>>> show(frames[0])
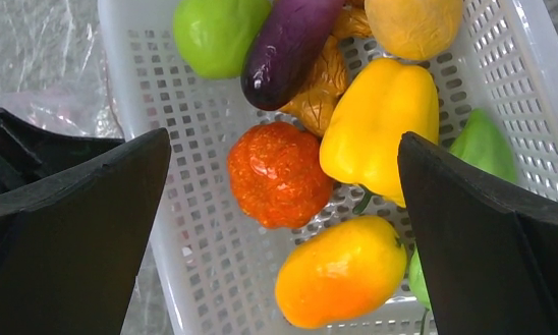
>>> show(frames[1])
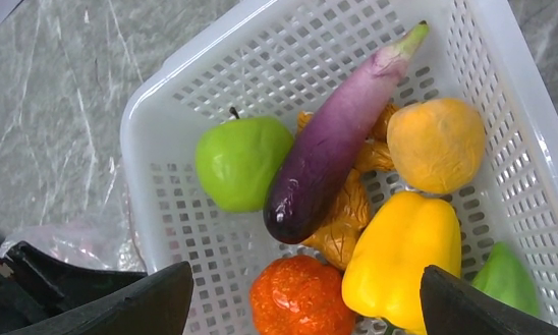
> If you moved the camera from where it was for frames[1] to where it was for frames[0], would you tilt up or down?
down
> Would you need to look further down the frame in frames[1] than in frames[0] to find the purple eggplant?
yes
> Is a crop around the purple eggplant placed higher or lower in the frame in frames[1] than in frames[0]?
lower
